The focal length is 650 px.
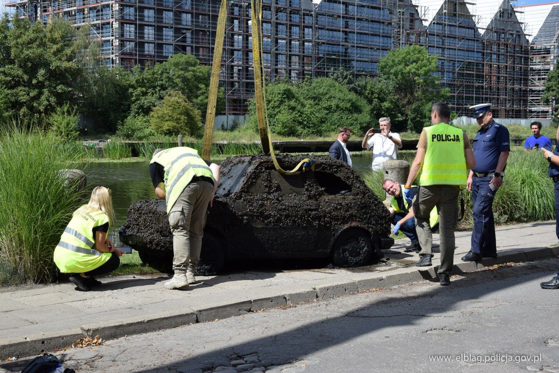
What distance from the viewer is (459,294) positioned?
7.75 meters

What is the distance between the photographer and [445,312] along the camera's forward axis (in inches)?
267

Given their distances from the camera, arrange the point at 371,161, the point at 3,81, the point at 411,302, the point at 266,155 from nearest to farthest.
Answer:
1. the point at 411,302
2. the point at 266,155
3. the point at 371,161
4. the point at 3,81

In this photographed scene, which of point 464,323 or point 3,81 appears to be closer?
point 464,323

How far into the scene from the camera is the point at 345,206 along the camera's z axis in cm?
909

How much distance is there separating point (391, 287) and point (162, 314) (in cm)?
317

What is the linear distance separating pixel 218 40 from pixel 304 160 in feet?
7.90

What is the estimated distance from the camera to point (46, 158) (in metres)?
8.03

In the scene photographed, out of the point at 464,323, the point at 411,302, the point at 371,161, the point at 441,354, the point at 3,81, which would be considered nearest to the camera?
the point at 441,354

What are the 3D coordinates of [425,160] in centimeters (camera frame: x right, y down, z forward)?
(183, -33, 820)

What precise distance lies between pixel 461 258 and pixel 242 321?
437cm

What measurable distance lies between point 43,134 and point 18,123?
0.60m

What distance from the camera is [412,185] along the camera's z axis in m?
10.9

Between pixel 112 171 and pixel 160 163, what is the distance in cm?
3004

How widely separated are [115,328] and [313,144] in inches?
2591

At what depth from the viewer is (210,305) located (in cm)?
679

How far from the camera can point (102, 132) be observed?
70375 millimetres

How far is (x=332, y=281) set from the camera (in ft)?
26.4

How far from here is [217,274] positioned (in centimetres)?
851

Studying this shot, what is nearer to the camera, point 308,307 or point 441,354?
point 441,354

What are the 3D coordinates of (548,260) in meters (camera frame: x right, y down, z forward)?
(4.28, 1.17, 10.38)

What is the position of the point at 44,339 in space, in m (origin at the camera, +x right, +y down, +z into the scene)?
(-2.02, 1.31, 5.62)

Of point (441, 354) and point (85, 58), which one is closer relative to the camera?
point (441, 354)
